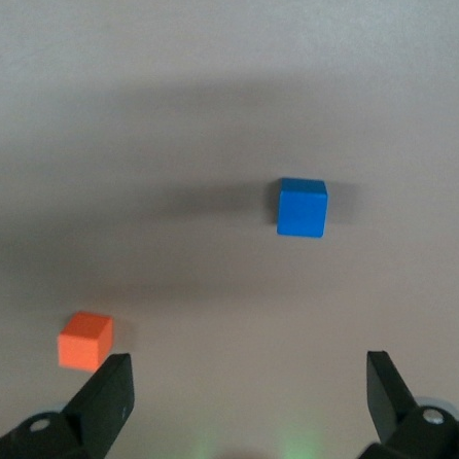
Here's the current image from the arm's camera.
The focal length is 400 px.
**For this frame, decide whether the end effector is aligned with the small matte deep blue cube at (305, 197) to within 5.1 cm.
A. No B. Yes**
A.

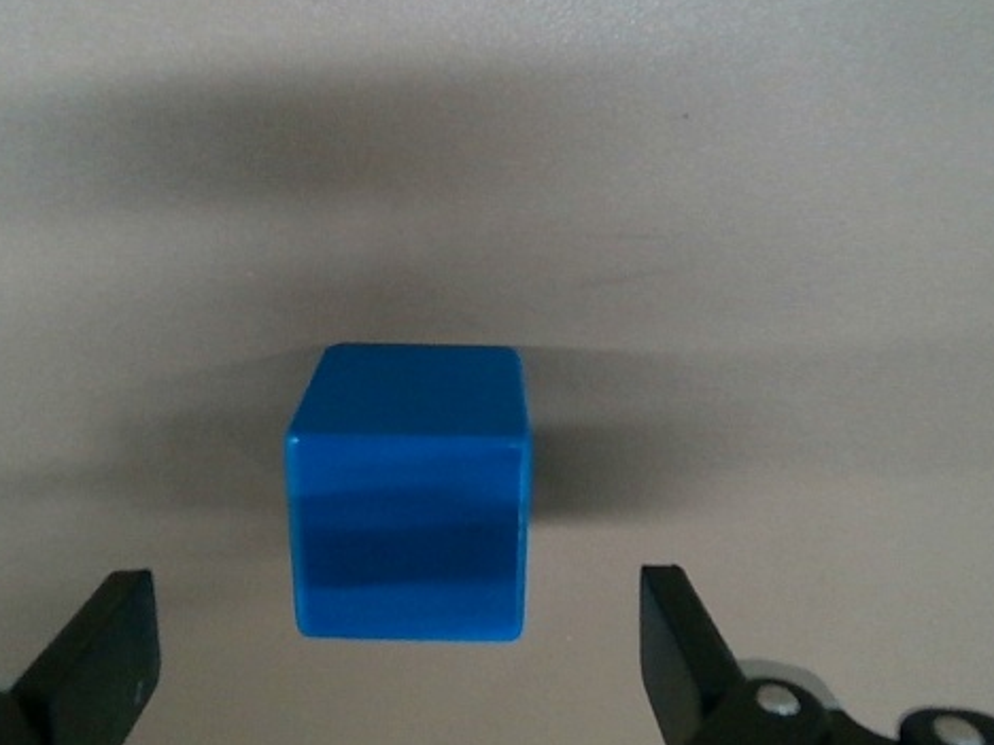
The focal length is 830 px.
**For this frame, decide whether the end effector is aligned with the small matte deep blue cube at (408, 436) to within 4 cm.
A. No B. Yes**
B.

